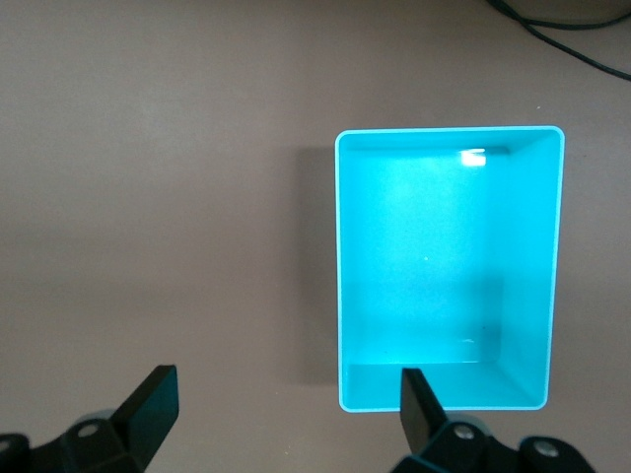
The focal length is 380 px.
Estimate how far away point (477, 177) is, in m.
0.501
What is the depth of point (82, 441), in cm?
10.1
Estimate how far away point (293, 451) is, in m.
0.565
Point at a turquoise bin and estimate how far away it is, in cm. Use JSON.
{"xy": [450, 211], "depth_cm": 50.8}
